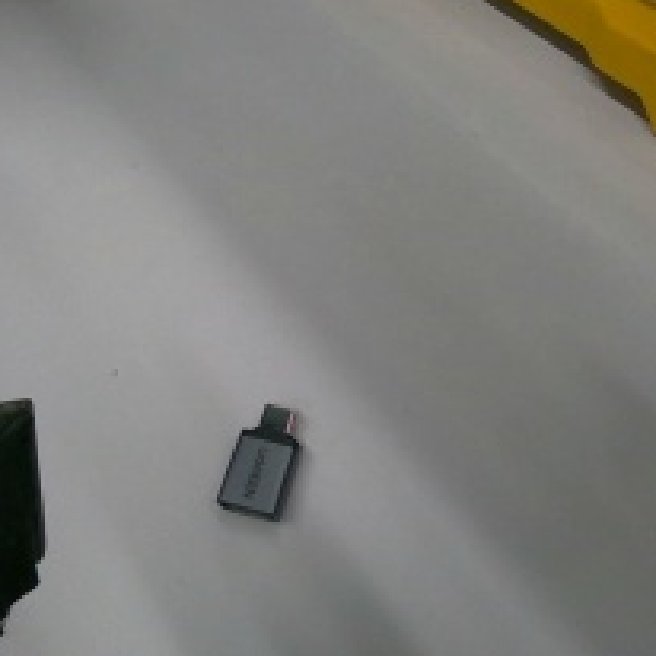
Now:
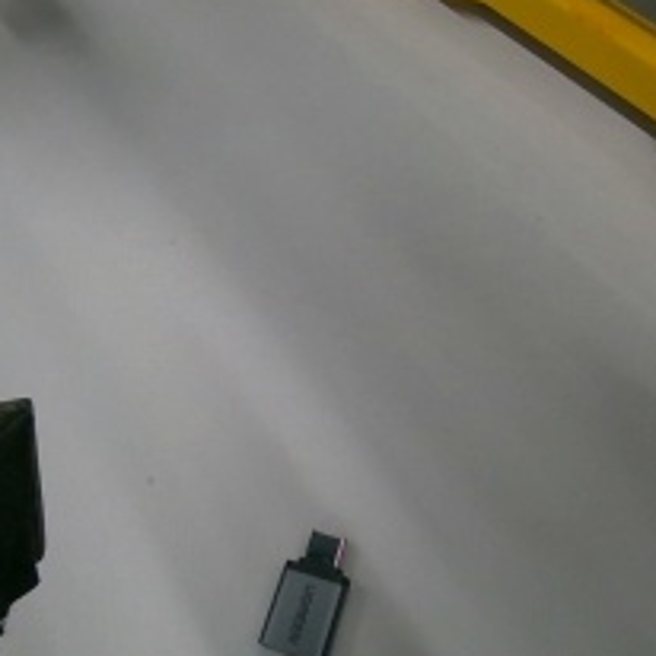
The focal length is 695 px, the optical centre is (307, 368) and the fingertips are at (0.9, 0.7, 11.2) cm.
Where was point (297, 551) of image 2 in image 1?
[252, 422]
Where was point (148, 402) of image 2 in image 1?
[112, 306]
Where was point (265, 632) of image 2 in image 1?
[223, 491]
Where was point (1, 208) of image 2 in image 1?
out of view
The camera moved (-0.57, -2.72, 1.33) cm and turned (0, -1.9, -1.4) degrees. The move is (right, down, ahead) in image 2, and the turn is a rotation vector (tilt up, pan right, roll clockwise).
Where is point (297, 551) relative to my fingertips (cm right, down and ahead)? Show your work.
In image 1: (252, 422)
Lens distortion: small
With the camera's turn undone = (252, 422) rotated by (0, 1.9, 1.4) degrees = (274, 421)
Disparity in y = 421 − 551 = -130 px
Pixels from centre = 421 − 368 = 53 px
Depth = (focal length × move down − pixels from centre × move ahead) ÷ disparity = (695 × (-2.72) − 53 × 1.33) ÷ (-130) = (-1890.4 − 70.49) ÷ (-130) = -1960.89 ÷ (-130) = 15.1 cm
Right of the camera = (x − centre x) × depth ÷ focal length = (297 − 307) × 15.1 ÷ 695 = -0.2 cm
Down from the camera = (y − centre y) × depth ÷ focal length = (551 − 368) × 15.1 ÷ 695 = 4.0 cm
From the fingertips = (right, down, depth) − fingertips = (-0.2, 4.0, 15.1) − (0.9, 0.7, 11.2) = (-1.1, 3.3, 3.9) cm
Would closing now pinch that exact spot? no
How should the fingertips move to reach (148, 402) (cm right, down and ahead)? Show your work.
In image 1: (112, 306)
Lens distortion: small
With the camera's turn undone = (112, 306) rotated by (0, 1.9, 1.4) degrees = (138, 302)
Disparity in y = 302 − 402 = -100 px
Pixels from centre = 302 − 368 = -66 px
Depth = (focal length × move down − pixels from centre × move ahead) ÷ disparity = (695 × (-2.72) − (-66) × 1.33) ÷ (-100) = (-1890.4 − (-87.78)) ÷ (-100) = -1802.62 ÷ (-100) = 18.0 cm
Right of the camera = (x − centre x) × depth ÷ focal length = (148 − 307) × 18.0 ÷ 695 = -4.1 cm
Down from the camera = (y − centre y) × depth ÷ focal length = (402 − 368) × 18.0 ÷ 695 = 0.9 cm
From the fingertips = (right, down, depth) − fingertips = (-4.1, 0.9, 18.0) − (0.9, 0.7, 11.2) = (-5.0, 0.2, 6.8) cm
Would closing now pinch that exact spot? no
